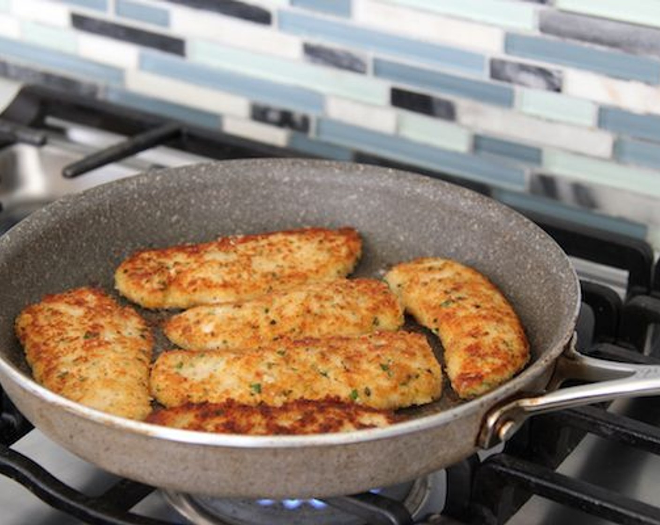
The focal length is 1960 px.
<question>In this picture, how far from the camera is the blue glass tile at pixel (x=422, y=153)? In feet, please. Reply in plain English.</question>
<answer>Roughly 4.4 ft.</answer>
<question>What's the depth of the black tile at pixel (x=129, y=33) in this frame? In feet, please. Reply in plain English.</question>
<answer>Maybe 4.7 ft.</answer>
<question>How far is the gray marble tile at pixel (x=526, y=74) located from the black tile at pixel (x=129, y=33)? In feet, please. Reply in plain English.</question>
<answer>My estimate is 1.1 ft.</answer>
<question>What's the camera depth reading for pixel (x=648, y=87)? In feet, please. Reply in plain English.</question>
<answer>I'd say 4.1 ft.</answer>
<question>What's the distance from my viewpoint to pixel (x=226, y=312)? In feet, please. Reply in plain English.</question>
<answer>Somewhere near 3.8 ft.</answer>
